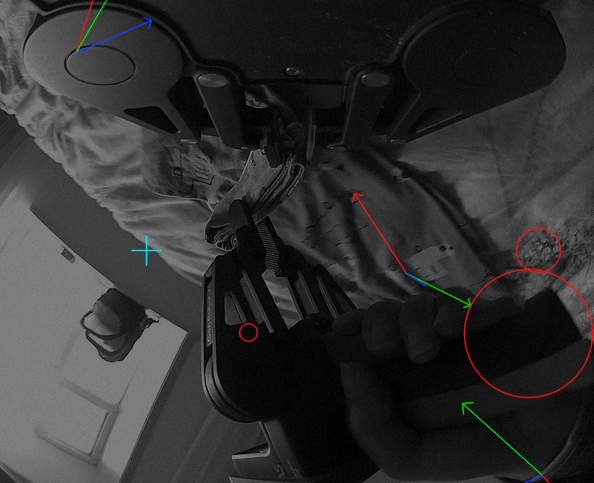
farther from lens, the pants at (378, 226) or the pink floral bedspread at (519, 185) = the pants
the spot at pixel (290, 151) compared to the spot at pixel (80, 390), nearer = the spot at pixel (290, 151)
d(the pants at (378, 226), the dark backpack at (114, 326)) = 1619mm
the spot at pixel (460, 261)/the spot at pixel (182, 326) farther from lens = the spot at pixel (182, 326)
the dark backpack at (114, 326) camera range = 1284mm
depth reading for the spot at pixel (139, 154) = 290mm
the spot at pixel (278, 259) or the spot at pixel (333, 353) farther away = the spot at pixel (278, 259)
